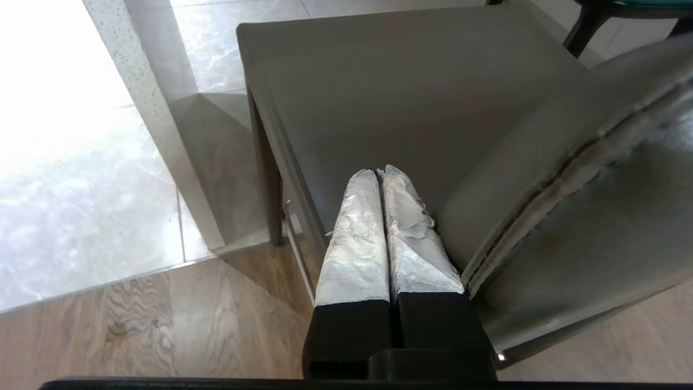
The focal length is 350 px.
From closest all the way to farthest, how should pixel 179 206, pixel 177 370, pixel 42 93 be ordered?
pixel 177 370 → pixel 179 206 → pixel 42 93

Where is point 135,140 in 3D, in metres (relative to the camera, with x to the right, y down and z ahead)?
(-0.627, -0.163, 1.046)

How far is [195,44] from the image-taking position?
1.330m

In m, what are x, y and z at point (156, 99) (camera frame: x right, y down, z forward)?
(-0.268, -0.135, 0.496)

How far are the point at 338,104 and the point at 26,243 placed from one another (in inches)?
36.38

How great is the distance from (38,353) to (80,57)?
1.012 meters

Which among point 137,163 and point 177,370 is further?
point 137,163

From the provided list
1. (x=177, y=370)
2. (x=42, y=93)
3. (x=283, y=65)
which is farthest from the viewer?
(x=42, y=93)

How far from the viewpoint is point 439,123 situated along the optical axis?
334 millimetres

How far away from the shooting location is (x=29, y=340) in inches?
28.25

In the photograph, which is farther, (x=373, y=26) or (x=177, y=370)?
(x=177, y=370)

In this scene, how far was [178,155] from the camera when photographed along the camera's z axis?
0.594m

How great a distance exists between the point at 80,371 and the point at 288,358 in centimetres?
41.7

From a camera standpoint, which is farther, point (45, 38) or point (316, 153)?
point (45, 38)

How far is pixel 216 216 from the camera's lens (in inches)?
31.56

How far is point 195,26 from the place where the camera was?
4.596ft

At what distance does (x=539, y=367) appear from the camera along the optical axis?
752mm

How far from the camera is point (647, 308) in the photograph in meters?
0.874

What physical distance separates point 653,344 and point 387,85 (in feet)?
3.056

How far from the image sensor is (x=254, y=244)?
2.897 ft

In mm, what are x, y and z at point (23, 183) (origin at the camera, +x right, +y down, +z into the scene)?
(-856, -31, 928)

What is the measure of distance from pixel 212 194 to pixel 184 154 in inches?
9.48

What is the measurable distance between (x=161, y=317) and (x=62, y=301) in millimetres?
222
